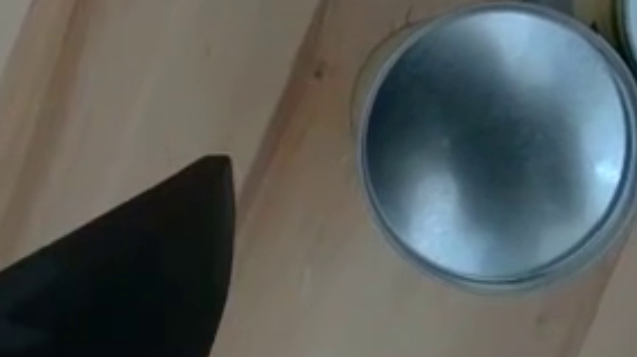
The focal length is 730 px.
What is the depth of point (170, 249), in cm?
7.9
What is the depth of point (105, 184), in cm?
25.8
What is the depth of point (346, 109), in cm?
26.3
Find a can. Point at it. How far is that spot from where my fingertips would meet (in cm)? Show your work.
Where the fingertips would meet: at (454, 200), depth ≈ 11.0 cm
Can: at (500, 138), depth ≈ 17.3 cm
Forward = object depth - fingertip depth = 17.3 - 11.0 = 6.3 cm
Right of the fingertips ≈ 1.7 cm
Down from the fingertips ≈ -0.3 cm
Straight-line distance = sqrt(forward^2 + right^2 + down^2) = sqrt(6.3^2 + 1.7^2 + (-0.3)^2) = 6.5 cm
